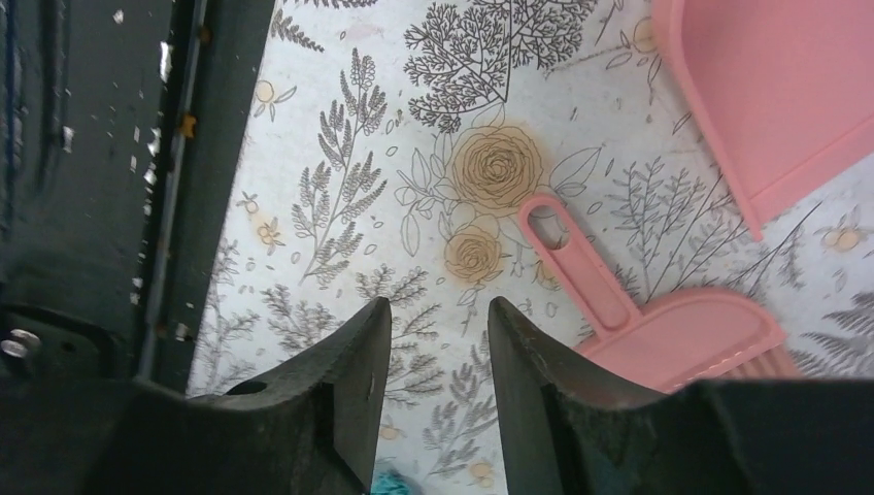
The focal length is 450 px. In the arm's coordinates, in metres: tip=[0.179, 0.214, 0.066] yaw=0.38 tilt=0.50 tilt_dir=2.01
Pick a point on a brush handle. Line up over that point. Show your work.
Brush handle: pixel (574, 263)
Where the gripper would land: (444, 241)
Error right in the image ~ 0.060 m
Error up in the image ~ -0.010 m
Image right, in the arm's axes = (cos(yaw), sin(yaw)) = (cos(0.38), sin(0.38)) = (0.929, 0.371)
Image up, in the arm's axes = (-sin(yaw), cos(yaw)) = (-0.371, 0.929)
Move = error right * image right + error up * image up = 0.060 * (0.929, 0.371) + (-0.010) * (-0.371, 0.929) = (0.059, 0.013) m
Goal = tip + move = (0.179, 0.214) + (0.059, 0.013) = (0.238, 0.227) m
Distance to move = sqrt(0.059**2 + 0.013**2) = 0.060 m
Already lined up (within 0.02 m)? 0.060 >= 0.02, so no
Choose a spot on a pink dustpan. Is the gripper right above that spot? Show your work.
Pink dustpan: pixel (769, 61)
Where the gripper would land: (444, 241)
Error right in the image ~ 0.129 m
Error up in the image ~ 0.077 m
Image right, in the arm's axes = (cos(yaw), sin(yaw)) = (cos(0.38), sin(0.38)) = (0.929, 0.371)
Image up, in the arm's axes = (-sin(yaw), cos(yaw)) = (-0.371, 0.929)
Move = error right * image right + error up * image up = 0.129 * (0.929, 0.371) + 0.077 * (-0.371, 0.929) = (0.091, 0.119) m
Goal = tip + move = (0.179, 0.214) + (0.091, 0.119) = (0.270, 0.333) m
Distance to move = sqrt(0.091**2 + 0.119**2) = 0.150 m
Lined up (within 0.02 m)? 0.150 >= 0.02, so no
